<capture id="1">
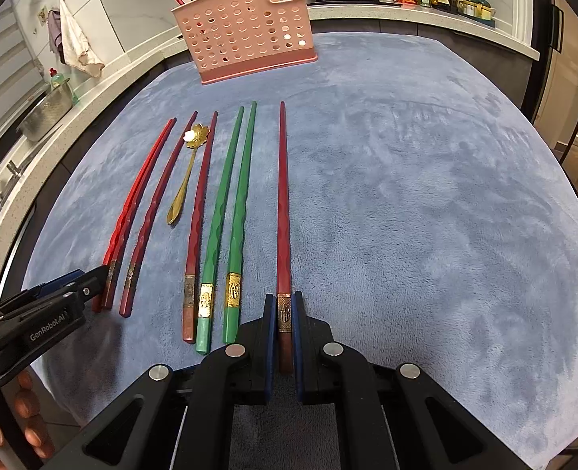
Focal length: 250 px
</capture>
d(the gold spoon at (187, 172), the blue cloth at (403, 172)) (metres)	0.175
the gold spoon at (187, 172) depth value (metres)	0.200
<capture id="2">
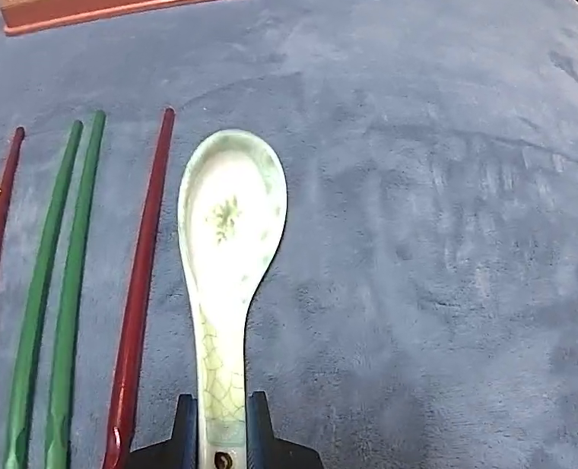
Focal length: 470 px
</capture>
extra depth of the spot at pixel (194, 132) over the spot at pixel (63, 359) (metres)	0.064
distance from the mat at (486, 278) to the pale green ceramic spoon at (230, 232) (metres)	0.087
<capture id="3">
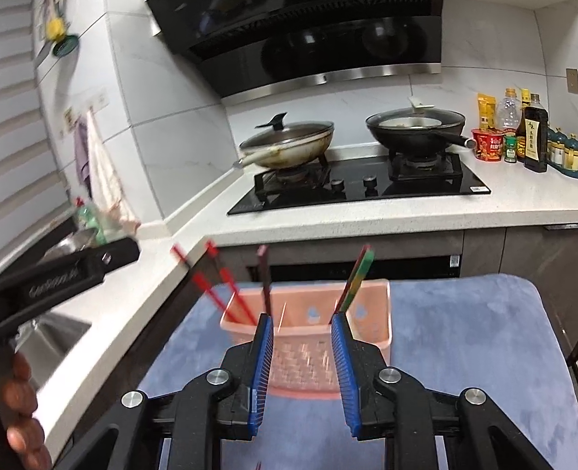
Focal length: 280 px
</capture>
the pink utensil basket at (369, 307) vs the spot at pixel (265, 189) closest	pink utensil basket at (369, 307)
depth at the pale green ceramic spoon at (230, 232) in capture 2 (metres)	0.146
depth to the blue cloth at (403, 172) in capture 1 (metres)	0.156
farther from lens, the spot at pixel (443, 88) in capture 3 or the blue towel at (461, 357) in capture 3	spot at pixel (443, 88) in capture 3
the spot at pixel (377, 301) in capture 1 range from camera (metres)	0.115
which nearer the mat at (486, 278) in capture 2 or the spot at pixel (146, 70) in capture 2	mat at (486, 278) in capture 2
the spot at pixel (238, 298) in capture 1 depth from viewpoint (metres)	0.129
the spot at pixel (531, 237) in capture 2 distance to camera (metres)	0.163
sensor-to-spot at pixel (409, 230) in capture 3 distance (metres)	0.612
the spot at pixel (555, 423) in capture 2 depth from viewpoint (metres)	0.120
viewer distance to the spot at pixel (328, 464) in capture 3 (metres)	0.249
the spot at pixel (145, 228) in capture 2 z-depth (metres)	0.161
